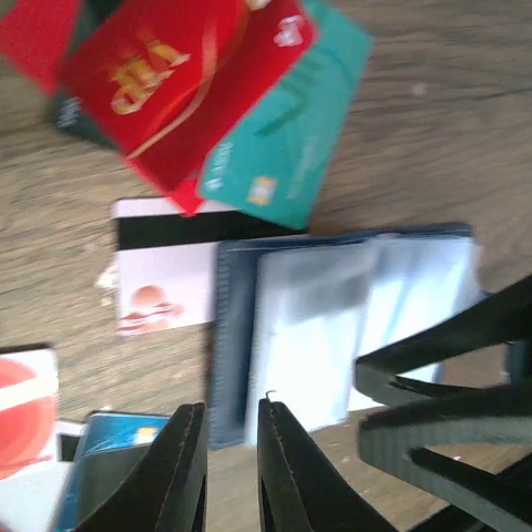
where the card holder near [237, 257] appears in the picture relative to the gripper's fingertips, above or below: above
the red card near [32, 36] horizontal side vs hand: left
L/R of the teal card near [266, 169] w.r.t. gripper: right
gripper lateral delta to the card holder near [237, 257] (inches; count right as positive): 0.1
